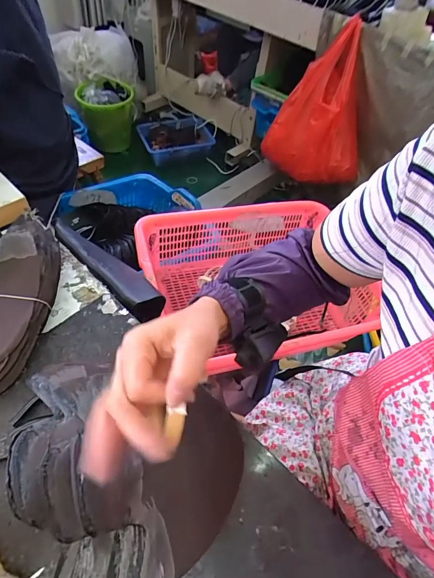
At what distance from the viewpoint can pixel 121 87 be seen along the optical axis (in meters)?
1.870

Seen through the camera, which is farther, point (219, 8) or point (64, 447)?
point (219, 8)

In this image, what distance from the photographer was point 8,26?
2.345 feet

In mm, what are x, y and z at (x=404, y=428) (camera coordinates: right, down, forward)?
(150, 111, 273)

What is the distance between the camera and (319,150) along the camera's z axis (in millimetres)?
1320

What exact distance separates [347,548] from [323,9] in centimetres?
161.5

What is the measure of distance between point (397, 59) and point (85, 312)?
4.458 ft

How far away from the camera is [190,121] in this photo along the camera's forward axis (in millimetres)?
2167

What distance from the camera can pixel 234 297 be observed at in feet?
1.060

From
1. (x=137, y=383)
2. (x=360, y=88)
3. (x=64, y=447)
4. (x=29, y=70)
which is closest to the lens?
(x=137, y=383)

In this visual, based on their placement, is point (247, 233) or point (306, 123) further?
point (306, 123)

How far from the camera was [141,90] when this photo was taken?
83.27 inches

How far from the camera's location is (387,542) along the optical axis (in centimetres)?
36.6

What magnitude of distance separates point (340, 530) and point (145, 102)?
7.967ft

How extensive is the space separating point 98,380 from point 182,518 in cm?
15.9

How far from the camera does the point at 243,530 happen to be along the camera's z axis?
34.7cm

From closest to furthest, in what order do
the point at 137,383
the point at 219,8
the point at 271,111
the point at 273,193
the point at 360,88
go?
the point at 137,383 < the point at 360,88 < the point at 219,8 < the point at 271,111 < the point at 273,193

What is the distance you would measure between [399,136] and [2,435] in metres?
1.438

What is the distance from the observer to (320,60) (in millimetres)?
1238

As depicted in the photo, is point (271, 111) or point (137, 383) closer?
point (137, 383)

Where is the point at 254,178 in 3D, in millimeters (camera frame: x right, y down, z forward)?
(171, -503, 1568)

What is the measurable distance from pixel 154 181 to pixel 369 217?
3.222 feet

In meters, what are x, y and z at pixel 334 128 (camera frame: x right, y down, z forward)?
(0.439, -0.599, 1.283)
